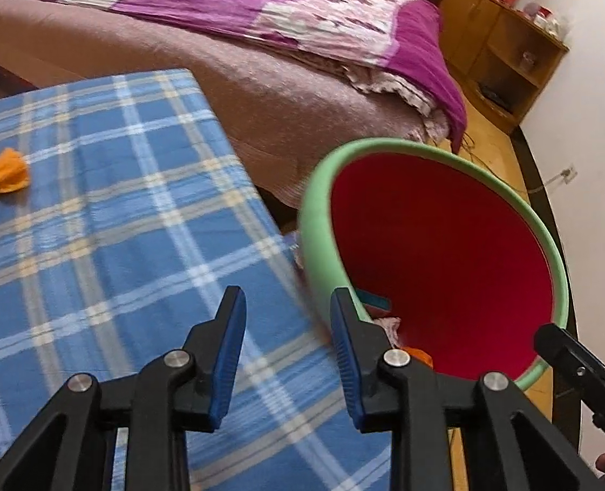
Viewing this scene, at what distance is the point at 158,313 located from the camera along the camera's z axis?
0.171m

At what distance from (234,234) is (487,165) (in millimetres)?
1740

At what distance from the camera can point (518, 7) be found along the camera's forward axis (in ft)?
6.234

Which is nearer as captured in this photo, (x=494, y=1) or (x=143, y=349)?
(x=143, y=349)

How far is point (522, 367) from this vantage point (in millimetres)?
204

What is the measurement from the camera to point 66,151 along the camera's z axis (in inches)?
8.28

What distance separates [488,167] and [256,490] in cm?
178.5

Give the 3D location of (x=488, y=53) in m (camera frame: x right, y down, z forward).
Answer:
(1.421, -1.396, 1.894)

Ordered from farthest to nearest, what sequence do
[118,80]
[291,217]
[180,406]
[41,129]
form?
[291,217]
[118,80]
[41,129]
[180,406]

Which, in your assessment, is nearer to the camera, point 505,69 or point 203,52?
point 203,52

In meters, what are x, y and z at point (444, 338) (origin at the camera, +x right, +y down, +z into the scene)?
(0.170, 0.114, 0.362)

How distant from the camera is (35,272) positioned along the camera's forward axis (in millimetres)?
155

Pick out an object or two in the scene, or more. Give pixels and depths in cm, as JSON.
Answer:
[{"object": "blue plaid table", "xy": [81, 259], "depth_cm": 17.2}, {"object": "purple quilt", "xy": [241, 32], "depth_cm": 57.7}]

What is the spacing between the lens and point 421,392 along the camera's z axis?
6.8 cm

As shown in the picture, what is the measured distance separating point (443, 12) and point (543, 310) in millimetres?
2775

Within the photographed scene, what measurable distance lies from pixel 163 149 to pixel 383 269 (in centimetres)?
29.0

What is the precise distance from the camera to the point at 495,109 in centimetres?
190.3

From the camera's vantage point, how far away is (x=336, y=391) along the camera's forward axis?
17.4 cm
